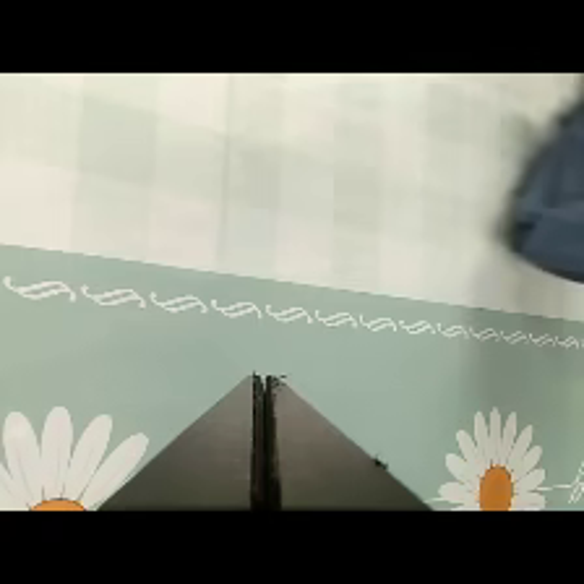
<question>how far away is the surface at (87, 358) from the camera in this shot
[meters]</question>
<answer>That's 0.286 meters.</answer>
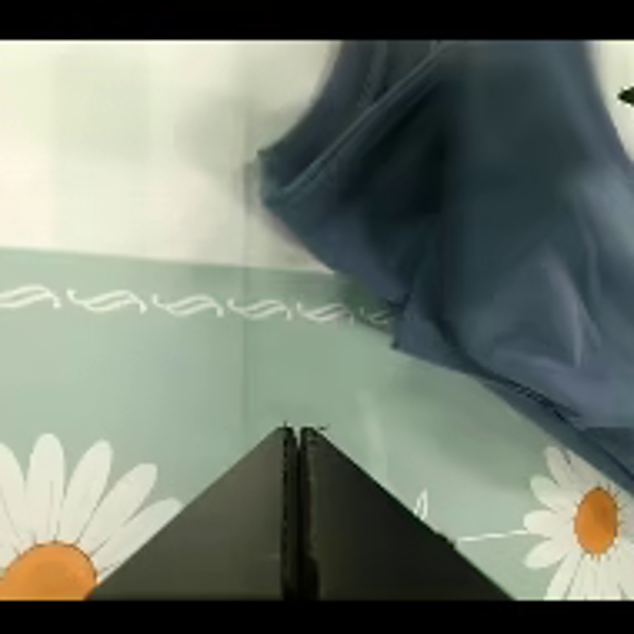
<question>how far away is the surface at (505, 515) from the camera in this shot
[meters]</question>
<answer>That's 0.418 meters.</answer>
